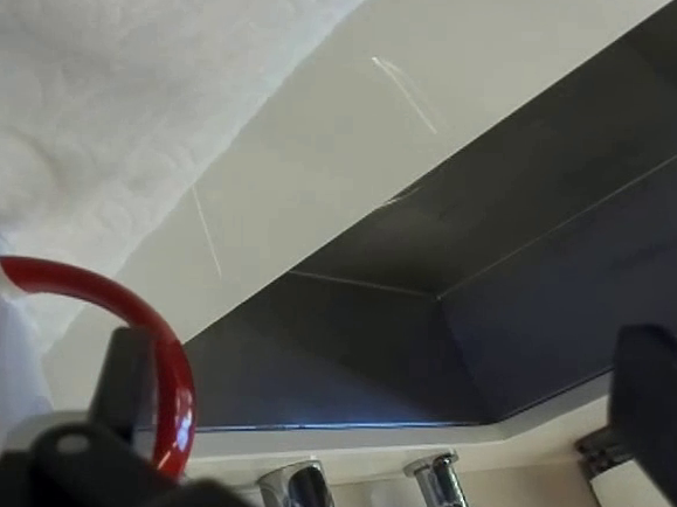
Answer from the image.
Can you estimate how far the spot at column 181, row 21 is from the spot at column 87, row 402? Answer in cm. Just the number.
24.2
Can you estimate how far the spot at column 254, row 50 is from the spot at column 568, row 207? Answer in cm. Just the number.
64.9
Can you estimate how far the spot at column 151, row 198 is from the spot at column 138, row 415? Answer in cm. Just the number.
13.1
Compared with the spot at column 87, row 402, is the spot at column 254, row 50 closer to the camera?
yes
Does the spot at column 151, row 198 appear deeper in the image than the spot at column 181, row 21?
yes
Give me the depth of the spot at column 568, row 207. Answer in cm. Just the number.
81.3
